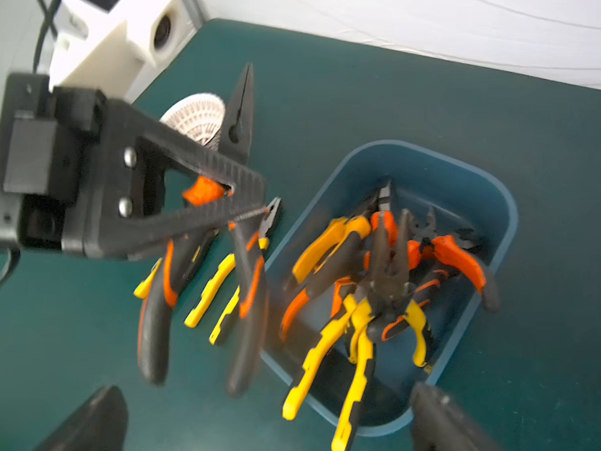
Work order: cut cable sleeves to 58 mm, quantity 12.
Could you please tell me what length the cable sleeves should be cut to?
58 mm
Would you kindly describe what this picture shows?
A black robotic gripper is in front of a pair of pliers with dark and orange handles, above a dark green surface with a blue bin of more pliers, a few yellow-handled tools beside it and a white basket-like object behind.
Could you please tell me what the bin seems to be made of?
It seems to be made of smooth plastic.
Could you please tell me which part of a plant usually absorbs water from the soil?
The roots
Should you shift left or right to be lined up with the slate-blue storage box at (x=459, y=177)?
right
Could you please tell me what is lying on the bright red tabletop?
The tabletop is actually dark green, and some yellow-and-black-handled tools are lying on it.
